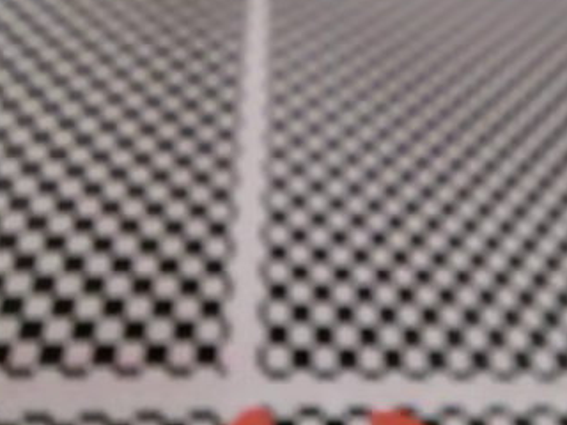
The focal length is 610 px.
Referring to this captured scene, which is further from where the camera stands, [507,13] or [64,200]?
[507,13]

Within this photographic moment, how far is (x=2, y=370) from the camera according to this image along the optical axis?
16.8cm

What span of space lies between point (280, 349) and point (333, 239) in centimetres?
4.1

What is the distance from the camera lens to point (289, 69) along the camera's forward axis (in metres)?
0.234

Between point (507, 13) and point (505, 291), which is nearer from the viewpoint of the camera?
point (505, 291)

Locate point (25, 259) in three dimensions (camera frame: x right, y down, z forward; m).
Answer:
(-0.072, 0.013, 0.183)

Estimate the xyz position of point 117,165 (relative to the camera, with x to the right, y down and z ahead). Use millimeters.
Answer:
(-53, -15, 203)

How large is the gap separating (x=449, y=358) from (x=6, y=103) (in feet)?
0.530

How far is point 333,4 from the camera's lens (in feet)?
0.849

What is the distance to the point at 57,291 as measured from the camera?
7.06 inches

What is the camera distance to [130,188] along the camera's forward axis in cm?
19.9

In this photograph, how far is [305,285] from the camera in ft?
0.617

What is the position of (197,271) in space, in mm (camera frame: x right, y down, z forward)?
(-25, 17, 186)

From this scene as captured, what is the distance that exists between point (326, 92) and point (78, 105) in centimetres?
8.7

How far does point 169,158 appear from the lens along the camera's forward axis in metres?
0.206

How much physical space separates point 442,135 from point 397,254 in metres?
0.054

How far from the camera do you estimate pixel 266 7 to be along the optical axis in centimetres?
25.3

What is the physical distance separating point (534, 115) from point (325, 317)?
125 millimetres

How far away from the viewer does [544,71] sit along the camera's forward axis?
0.253 metres

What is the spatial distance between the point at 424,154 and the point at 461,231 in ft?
0.107
